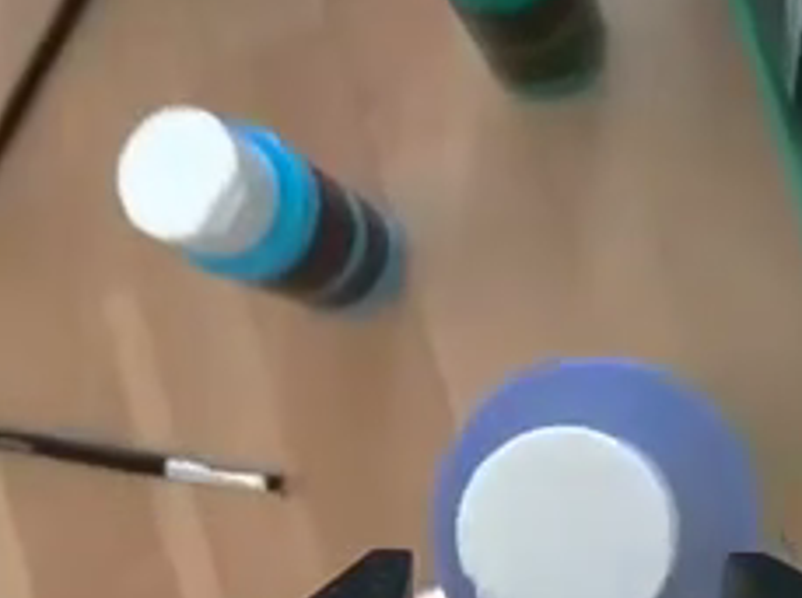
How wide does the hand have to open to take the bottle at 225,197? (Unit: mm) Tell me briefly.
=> Close to 30 millimetres.
